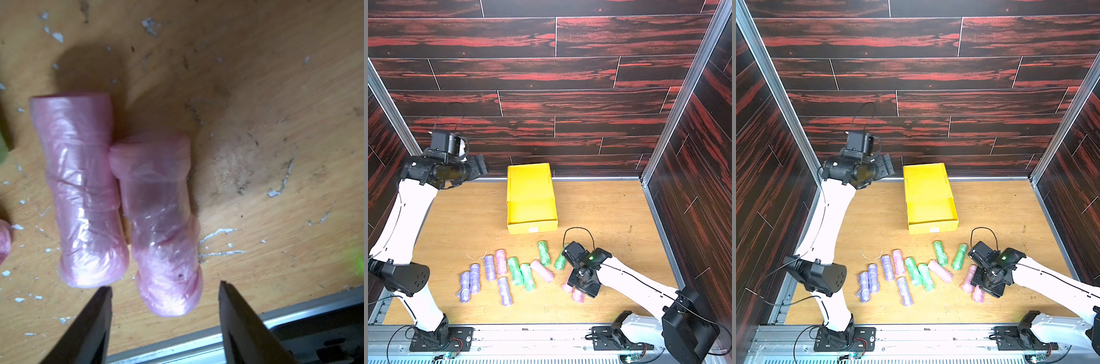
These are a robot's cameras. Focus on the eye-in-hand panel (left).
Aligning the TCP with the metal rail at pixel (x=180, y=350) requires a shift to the right.
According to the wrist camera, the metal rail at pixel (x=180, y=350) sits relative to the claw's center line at 5 inches down.
